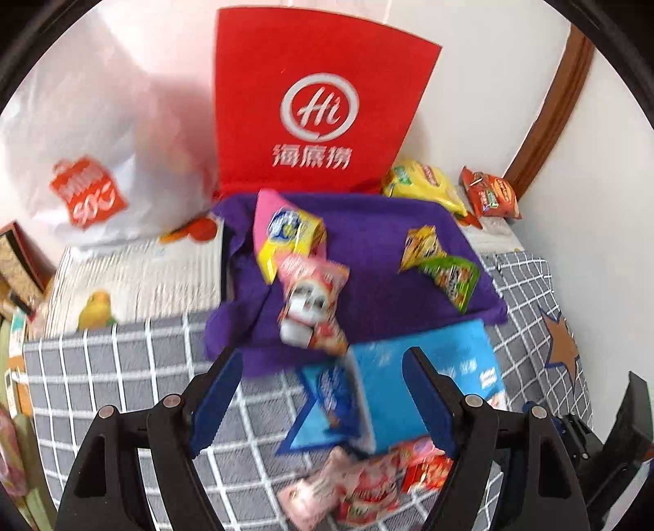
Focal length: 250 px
Between the purple fleece cloth at (x=368, y=245) and pixel (x=180, y=351), which is at greater depth? purple fleece cloth at (x=368, y=245)
Between the pink panda snack packet at (x=313, y=302) and pixel (x=450, y=289), which is at greater depth? pixel (x=450, y=289)
Between pixel (x=337, y=322) and pixel (x=290, y=477), which is at greater depth? pixel (x=337, y=322)
Between pixel (x=488, y=141) and pixel (x=282, y=442), which is at greater depth? pixel (x=488, y=141)
What's the z-distance of pixel (x=327, y=309) from the camera, in inches? Just the number. 7.9
